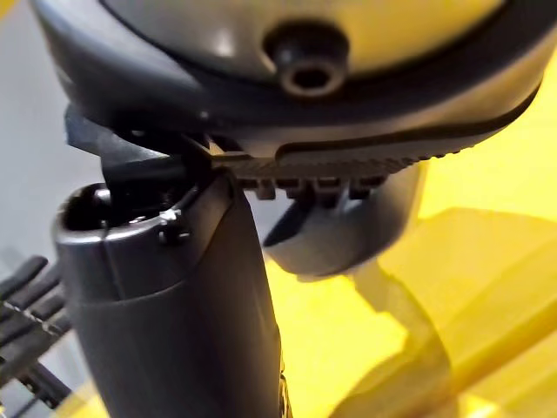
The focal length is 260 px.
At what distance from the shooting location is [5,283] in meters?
0.231

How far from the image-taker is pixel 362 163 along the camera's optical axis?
7.7 centimetres

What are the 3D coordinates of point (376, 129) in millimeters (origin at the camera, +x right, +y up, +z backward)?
(22, 20, -62)

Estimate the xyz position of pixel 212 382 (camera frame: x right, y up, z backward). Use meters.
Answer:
(-0.017, -0.039, -0.061)

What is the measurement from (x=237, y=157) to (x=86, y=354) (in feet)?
0.189

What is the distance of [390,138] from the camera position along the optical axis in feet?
0.217

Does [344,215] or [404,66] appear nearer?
[404,66]

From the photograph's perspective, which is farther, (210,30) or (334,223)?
(334,223)

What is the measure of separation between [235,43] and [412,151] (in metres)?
0.053

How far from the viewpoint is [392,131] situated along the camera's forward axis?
6.3cm

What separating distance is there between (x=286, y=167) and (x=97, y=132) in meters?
0.049

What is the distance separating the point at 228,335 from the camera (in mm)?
63

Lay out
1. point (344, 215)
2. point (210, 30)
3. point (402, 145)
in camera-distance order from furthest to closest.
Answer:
point (344, 215) > point (402, 145) > point (210, 30)

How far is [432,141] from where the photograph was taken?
0.225ft

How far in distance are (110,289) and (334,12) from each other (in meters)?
0.067

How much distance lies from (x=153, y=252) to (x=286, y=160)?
42mm

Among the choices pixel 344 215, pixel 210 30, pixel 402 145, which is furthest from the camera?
pixel 344 215

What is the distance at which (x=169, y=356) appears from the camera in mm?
55

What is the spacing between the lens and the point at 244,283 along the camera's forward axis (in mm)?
69

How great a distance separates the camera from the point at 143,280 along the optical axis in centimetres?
5.0

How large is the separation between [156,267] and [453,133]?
0.078m

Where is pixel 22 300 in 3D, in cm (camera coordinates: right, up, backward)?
(-23.4, -7.8, -23.0)

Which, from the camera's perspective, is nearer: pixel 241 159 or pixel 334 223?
pixel 241 159
